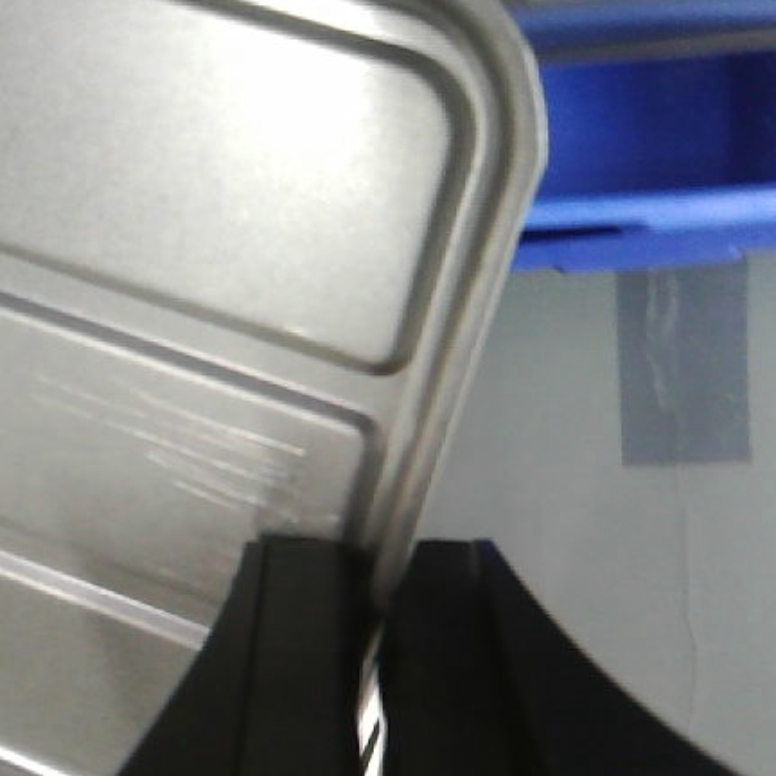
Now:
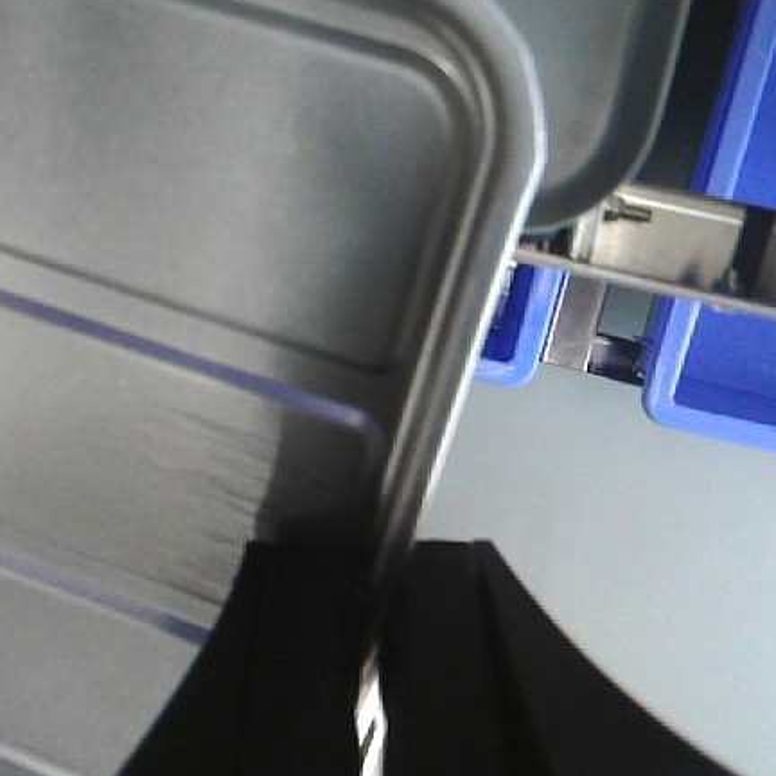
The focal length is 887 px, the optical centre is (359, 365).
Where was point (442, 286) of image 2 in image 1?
[440, 278]
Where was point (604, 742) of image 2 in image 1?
on the gripper
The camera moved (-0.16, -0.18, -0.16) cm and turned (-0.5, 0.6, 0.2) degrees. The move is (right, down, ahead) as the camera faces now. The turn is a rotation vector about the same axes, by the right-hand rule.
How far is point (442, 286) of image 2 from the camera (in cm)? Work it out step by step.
Same point in image 1: (440, 278)
Lens distortion: small
Corrected for the turn = (440, 278) rotated by (0.5, -0.6, -0.2) degrees = (430, 270)
Disparity in y = 270 − 286 = -16 px
Pixels from centre = 270 − 365 = -95 px
Depth = (focal length × move down − pixels from centre × move ahead) ÷ disparity = (887 × (-0.18) − (-95) × (-0.16)) ÷ (-16) = (-159.66 − 15.2) ÷ (-16) = -174.86 ÷ (-16) = 10.9 cm
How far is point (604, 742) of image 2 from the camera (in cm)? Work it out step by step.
Same point in image 1: it moves with the camera, so can't triangulate
Estimated depth ≈ 7.1 cm
